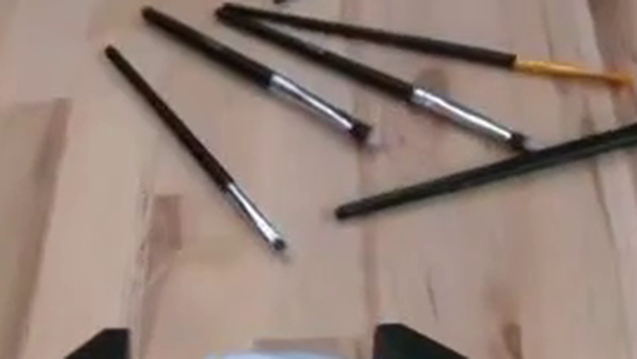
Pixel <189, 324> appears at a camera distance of 27 centimetres.
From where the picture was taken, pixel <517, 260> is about 28 centimetres away.
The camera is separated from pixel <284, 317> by 27 centimetres.
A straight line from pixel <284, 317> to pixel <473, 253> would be 7 centimetres long.
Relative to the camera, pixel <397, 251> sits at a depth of 28 centimetres.
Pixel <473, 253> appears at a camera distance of 28 centimetres.
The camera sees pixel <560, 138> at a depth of 30 centimetres.
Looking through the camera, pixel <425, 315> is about 27 centimetres away.
